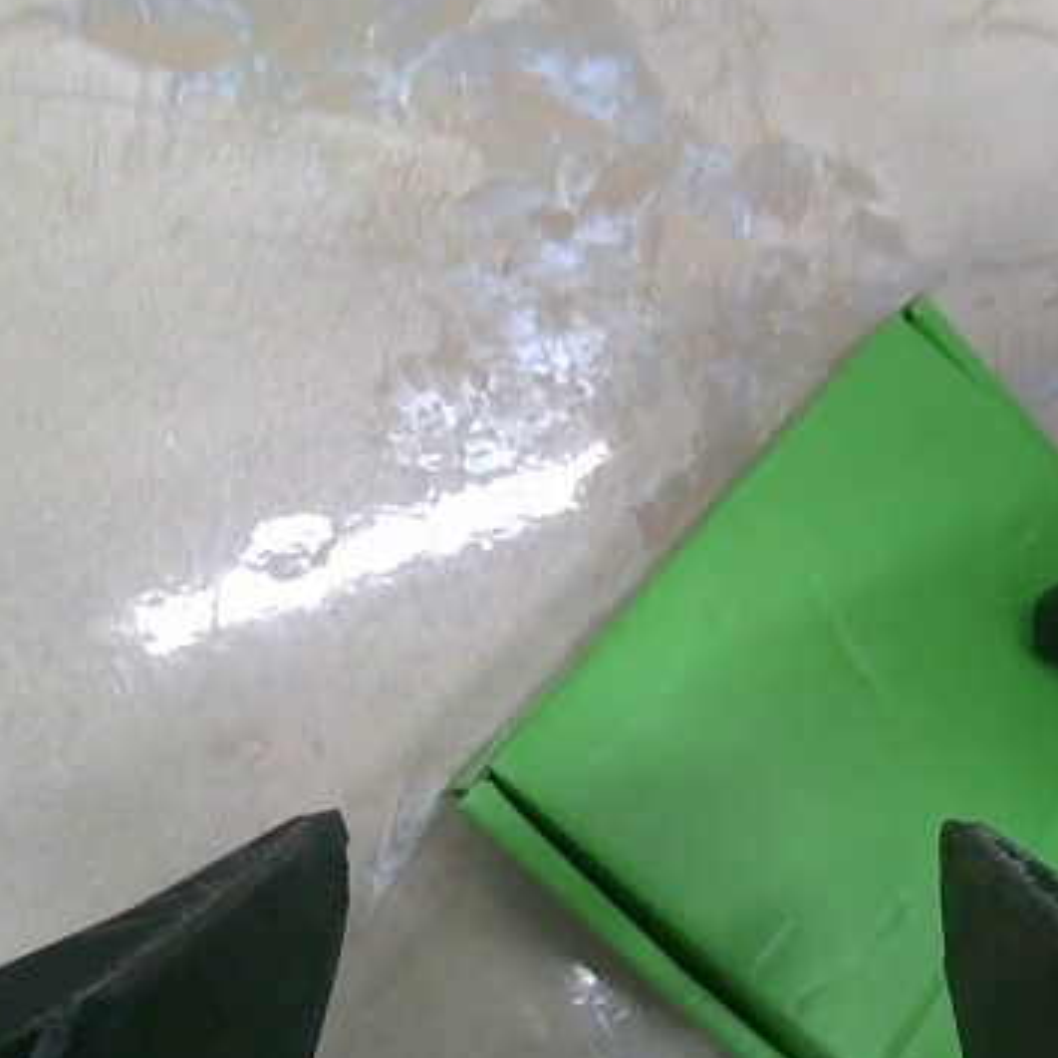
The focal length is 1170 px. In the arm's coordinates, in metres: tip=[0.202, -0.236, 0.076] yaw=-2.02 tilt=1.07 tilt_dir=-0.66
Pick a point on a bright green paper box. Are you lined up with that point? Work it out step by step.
Bright green paper box: at (733, 787)
Where the gripper would land if it went straight down: (561, 852)
Error right in the image ~ 0.027 m
Error up in the image ~ 0.010 m
Image right, in the arm's axes = (cos(yaw), sin(yaw)) = (cos(-2.02), sin(-2.02)) = (-0.434, -0.901)
Image up, in the arm's axes = (-sin(yaw), cos(yaw)) = (0.901, -0.434)
Move = error right * image right + error up * image up = 0.027 * (-0.434, -0.901) + 0.010 * (0.901, -0.434) = (-0.003, -0.029) m
New position = tip + move = (0.202, -0.236) + (-0.003, -0.029) = (0.199, -0.265) m
Distance to move = sqrt((-0.003)**2 + (-0.029)**2) = 0.029 m
Lined up (within 0.02 m)? 0.029 >= 0.02, so no
